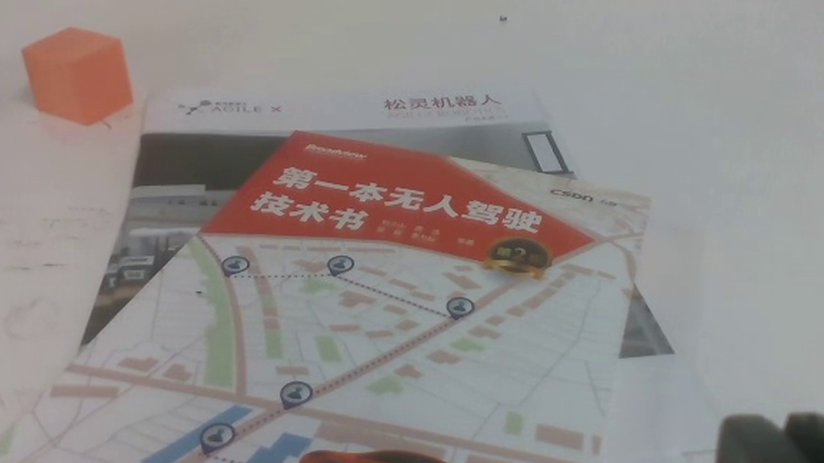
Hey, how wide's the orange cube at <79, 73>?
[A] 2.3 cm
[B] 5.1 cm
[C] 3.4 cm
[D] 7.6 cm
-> B
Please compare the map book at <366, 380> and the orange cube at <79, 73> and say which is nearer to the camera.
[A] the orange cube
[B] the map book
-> B
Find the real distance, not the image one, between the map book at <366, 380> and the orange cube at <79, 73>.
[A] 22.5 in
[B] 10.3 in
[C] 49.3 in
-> B
